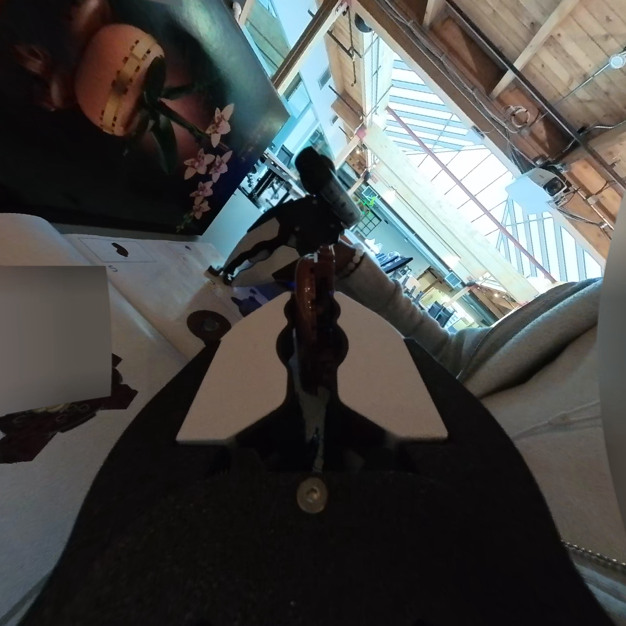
Input: The open white instruction booklet located at (152, 288) or the grey sleeve located at (399, 305), farther from camera?
Output: The grey sleeve
Input: Point (319, 412) or point (246, 263), farther from camera?
Output: Point (246, 263)
Input: What's the camera's distance to point (180, 422)?
Output: 68 millimeters
